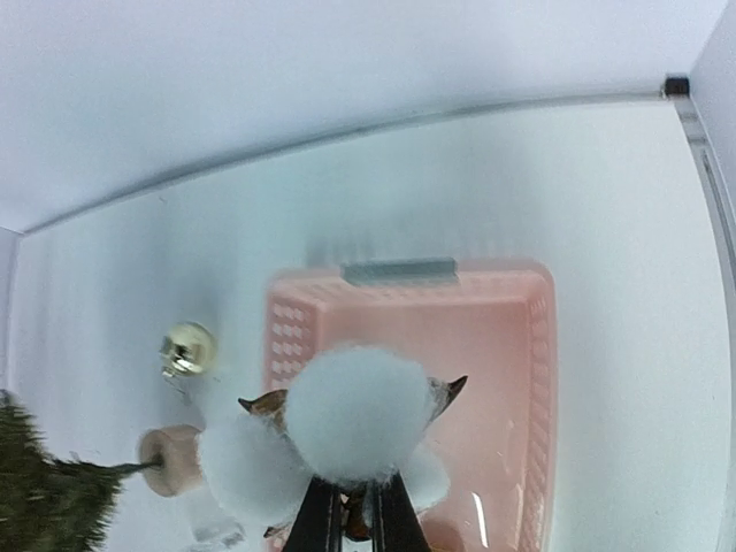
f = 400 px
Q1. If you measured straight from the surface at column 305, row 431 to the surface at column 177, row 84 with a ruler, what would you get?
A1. 14.2 inches.

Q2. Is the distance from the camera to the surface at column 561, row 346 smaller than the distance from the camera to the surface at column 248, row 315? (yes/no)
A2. Yes.

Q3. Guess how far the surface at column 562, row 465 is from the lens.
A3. 10.9 inches.

